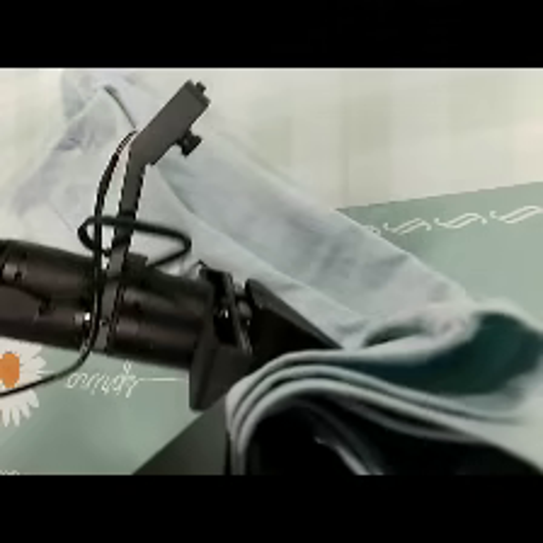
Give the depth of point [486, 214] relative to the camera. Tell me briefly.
From the lens, point [486, 214] is about 0.371 m away.
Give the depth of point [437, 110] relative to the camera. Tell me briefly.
From the lens, point [437, 110] is about 0.389 m away.
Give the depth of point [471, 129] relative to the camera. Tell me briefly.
From the lens, point [471, 129] is about 0.378 m away.
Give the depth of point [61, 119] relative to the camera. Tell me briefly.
From the lens, point [61, 119] is about 0.603 m away.
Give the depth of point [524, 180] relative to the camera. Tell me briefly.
From the lens, point [524, 180] is about 0.359 m away.
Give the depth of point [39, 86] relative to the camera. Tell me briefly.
From the lens, point [39, 86] is about 0.629 m away.
